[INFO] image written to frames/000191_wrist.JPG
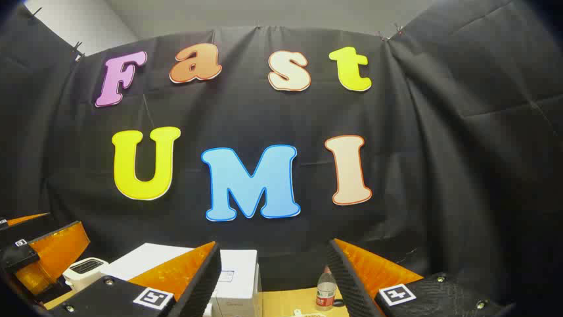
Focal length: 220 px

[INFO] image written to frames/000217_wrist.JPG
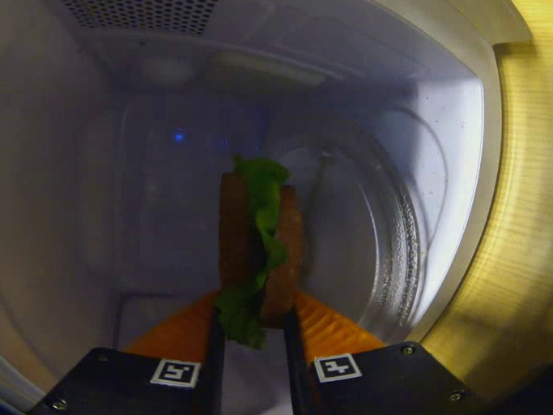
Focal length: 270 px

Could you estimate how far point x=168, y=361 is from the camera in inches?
I'd estimate 2.6 inches.
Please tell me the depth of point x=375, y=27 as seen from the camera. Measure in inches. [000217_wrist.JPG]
Approximately 2.3 inches.
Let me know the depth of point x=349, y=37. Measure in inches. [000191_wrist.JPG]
Looks like 36.6 inches.
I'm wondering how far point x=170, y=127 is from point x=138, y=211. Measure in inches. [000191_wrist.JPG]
Around 15.6 inches, point to point.
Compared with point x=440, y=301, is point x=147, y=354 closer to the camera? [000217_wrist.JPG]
Yes.
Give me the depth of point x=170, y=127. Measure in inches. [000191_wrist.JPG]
About 28.4 inches.
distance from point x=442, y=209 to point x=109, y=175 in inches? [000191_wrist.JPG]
My estimate is 54.1 inches.
